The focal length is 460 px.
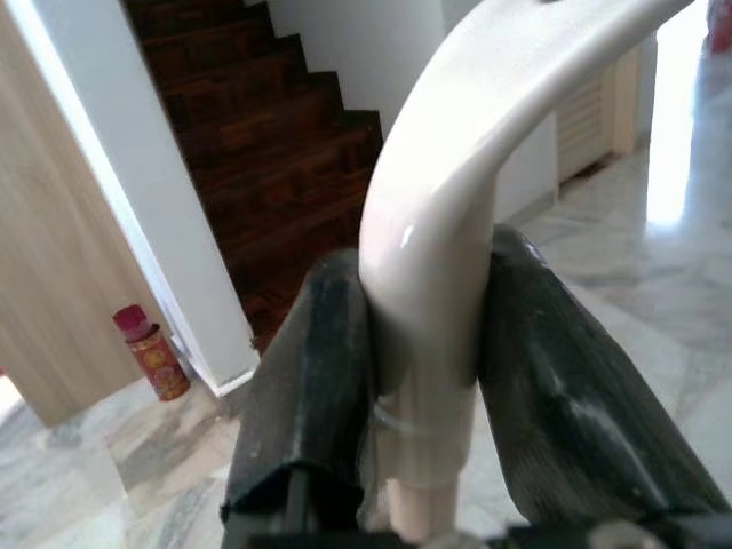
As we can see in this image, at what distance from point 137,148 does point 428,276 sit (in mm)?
1043

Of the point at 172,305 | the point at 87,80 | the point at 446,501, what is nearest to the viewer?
the point at 446,501

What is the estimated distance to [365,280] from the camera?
75 millimetres

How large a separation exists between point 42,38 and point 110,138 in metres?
0.218

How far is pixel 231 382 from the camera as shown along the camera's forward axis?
1244mm

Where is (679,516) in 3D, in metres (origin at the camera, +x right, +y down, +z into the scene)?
(0.049, 0.040, 0.075)

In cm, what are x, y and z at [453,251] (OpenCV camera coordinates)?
(1.1, -0.3, 6.5)

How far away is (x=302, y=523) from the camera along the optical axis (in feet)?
0.275

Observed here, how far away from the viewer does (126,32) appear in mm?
900

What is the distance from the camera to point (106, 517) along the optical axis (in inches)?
42.16

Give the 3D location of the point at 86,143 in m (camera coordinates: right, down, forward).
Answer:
(-0.664, -0.293, 1.073)

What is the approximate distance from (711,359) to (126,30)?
1.445 m

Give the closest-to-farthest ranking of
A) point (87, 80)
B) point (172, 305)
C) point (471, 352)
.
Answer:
point (471, 352) < point (87, 80) < point (172, 305)

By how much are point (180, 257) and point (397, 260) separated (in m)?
1.092

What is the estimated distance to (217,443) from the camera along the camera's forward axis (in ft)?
3.918

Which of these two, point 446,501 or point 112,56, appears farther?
point 112,56

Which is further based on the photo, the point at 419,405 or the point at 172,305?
the point at 172,305

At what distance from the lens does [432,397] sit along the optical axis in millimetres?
83

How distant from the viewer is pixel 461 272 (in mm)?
67

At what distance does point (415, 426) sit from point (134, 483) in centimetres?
130.9

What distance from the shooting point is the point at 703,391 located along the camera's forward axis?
1.001m

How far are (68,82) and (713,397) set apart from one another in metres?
1.455

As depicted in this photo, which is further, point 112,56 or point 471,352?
point 112,56
